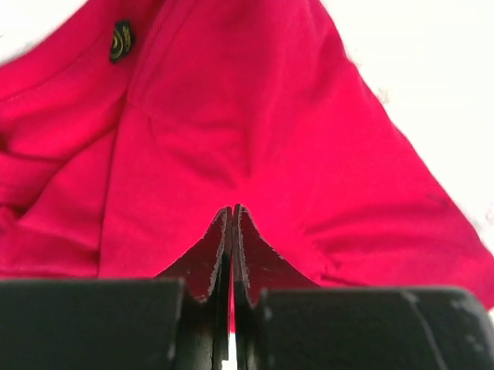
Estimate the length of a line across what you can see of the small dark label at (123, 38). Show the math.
Actual span ≈ 1.7 cm
Edge pixels: (120, 59), (126, 20)
Span in the image = sqrt((126 - 120)^2 + (59 - 20)^2) = 39 px
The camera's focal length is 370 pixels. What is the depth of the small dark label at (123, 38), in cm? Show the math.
Distance from the camera = focal length * actual span / span in the image = 370 * 1.7 / 39 = 16.1 cm
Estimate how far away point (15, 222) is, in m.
0.177
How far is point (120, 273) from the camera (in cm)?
23.1
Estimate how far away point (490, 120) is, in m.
0.296
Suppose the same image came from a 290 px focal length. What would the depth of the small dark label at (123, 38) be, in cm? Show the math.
Distance from the camera = focal length * actual span / span in the image = 290 * 1.7 / 39 = 12.6 cm
